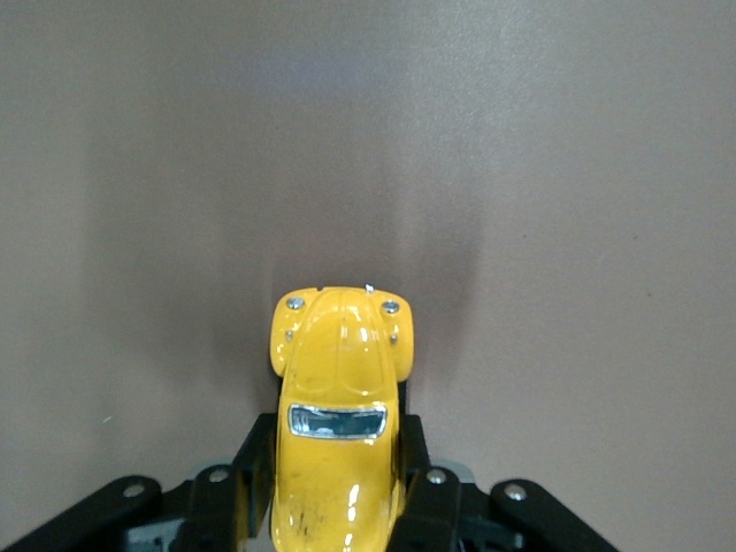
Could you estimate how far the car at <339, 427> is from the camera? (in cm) 12.9 cm
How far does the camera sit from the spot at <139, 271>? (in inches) 6.2 in
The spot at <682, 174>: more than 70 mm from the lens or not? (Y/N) Y
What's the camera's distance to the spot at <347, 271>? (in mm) 158 mm
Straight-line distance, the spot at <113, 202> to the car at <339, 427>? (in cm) 10.9 cm
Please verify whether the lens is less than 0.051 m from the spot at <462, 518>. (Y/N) N
